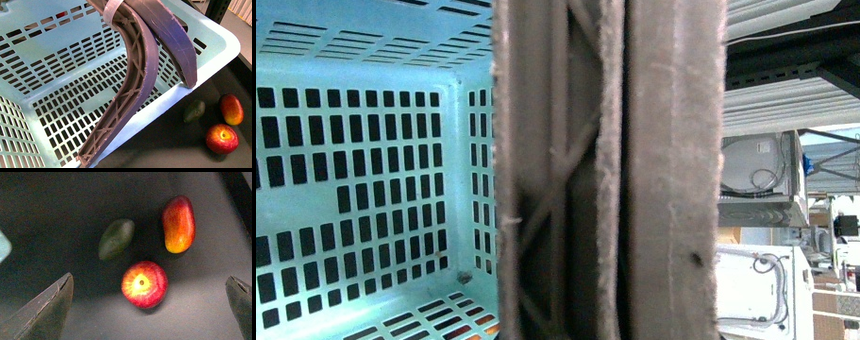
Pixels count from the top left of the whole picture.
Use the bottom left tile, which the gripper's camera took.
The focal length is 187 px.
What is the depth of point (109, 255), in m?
0.369
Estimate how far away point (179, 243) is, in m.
0.348
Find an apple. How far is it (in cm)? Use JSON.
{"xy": [144, 284], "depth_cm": 30.2}
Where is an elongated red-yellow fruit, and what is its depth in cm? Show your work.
Location: (178, 223)
Edge pixels: (175, 197), (182, 252)
Span in the image = sqrt((182 - 175)^2 + (252 - 197)^2) = 55 px
True span ≈ 11.2 cm
Distance = focal length * true span / span in the image = 187 * 11.2 / 55 = 38.1 cm
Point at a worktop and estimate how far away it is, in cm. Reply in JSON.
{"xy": [55, 186], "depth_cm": 50.6}
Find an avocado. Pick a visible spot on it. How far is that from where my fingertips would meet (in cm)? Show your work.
Where the fingertips would meet: pixel (148, 281), depth ≈ 10.0 cm
Avocado: pixel (117, 238), depth ≈ 36.2 cm
Ahead = object depth - fingertip depth = 36.2 - 10.0 = 26.2 cm
Right of the fingertips ≈ -4.1 cm
Down from the fingertips ≈ -2.4 cm
Straight-line distance = sqrt(ahead^2 + right^2 + down^2) = sqrt(26.2^2 + (-4.1)^2 + (-2.4)^2) = 26.6 cm
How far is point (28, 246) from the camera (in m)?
0.441
